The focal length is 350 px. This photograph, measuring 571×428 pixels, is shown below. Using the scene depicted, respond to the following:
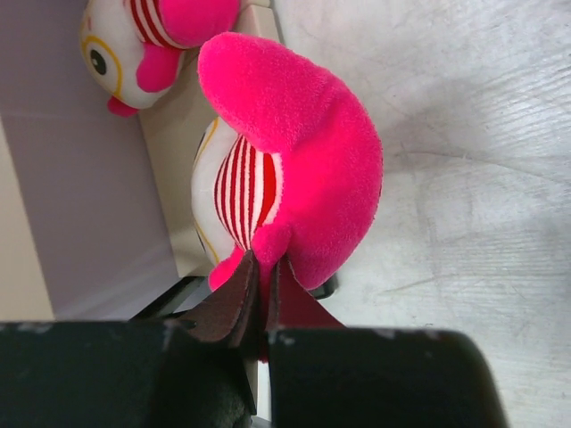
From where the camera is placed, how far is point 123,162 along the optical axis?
438mm

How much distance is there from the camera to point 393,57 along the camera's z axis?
9.50 inches

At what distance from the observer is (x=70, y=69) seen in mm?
412

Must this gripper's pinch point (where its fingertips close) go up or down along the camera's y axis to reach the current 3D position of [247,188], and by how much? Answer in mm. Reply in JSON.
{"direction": "up", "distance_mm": 30}

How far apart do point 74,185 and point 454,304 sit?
0.403m

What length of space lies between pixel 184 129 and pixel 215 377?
0.372 m

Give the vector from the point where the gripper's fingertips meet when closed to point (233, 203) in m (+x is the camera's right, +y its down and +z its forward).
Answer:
(-0.018, -0.024, 0.010)

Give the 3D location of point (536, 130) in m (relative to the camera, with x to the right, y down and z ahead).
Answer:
(0.142, -0.049, 0.194)

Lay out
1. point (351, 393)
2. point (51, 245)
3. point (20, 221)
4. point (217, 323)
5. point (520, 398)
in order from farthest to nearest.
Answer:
1. point (51, 245)
2. point (520, 398)
3. point (20, 221)
4. point (217, 323)
5. point (351, 393)

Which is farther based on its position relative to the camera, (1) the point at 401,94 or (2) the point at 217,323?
(1) the point at 401,94

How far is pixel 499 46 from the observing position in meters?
0.199

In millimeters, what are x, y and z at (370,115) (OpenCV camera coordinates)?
(65, -76, 261)

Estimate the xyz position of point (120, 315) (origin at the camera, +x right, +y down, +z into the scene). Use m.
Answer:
(-0.192, 0.115, 0.411)

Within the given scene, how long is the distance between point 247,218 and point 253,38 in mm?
71

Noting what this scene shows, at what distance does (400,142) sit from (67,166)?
14.18 inches

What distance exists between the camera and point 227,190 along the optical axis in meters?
0.163

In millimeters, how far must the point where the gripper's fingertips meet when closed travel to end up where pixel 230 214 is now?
29

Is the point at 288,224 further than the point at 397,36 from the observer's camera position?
No

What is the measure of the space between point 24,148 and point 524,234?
1.508ft

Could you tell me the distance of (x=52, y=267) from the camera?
1.215ft

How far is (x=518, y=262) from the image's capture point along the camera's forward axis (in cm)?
21.3

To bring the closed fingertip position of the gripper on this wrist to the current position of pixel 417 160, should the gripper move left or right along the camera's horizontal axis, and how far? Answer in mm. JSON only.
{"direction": "right", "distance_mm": 98}

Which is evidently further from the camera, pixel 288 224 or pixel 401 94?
pixel 401 94

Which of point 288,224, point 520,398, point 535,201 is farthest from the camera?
point 520,398

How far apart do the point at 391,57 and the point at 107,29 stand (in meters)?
0.235

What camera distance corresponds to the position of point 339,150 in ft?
0.447

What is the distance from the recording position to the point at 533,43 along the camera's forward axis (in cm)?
18.8
